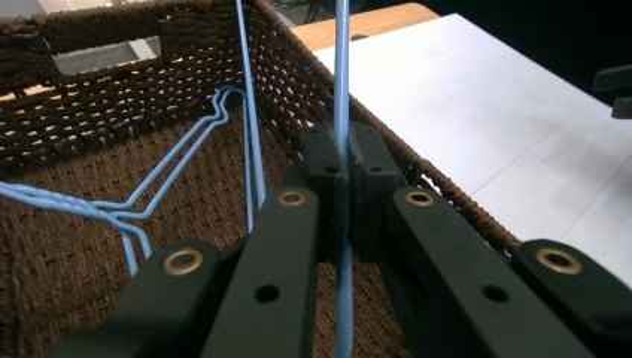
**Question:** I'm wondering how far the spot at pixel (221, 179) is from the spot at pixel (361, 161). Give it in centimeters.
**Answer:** About 23.6 cm.

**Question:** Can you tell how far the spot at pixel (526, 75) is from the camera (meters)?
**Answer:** Approximately 0.560 m.

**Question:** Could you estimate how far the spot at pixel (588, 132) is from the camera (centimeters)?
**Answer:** Depth: 48.3 cm.

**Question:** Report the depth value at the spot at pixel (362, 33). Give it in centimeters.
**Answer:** Looks like 58.1 cm.

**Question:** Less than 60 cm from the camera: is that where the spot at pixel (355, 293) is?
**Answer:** Yes.

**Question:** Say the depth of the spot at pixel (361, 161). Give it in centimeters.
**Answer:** The spot at pixel (361, 161) sits about 9.3 cm away.

